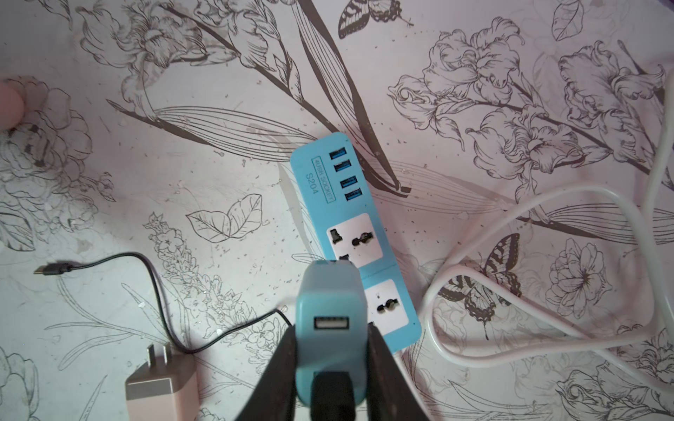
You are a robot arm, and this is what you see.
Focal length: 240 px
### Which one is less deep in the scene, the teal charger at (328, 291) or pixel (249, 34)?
The teal charger at (328, 291) sits closer.

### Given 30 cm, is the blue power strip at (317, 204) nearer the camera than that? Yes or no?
yes

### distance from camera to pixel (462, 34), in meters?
About 0.215 m from the camera.

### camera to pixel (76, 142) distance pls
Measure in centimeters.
It's 20.4 cm away.

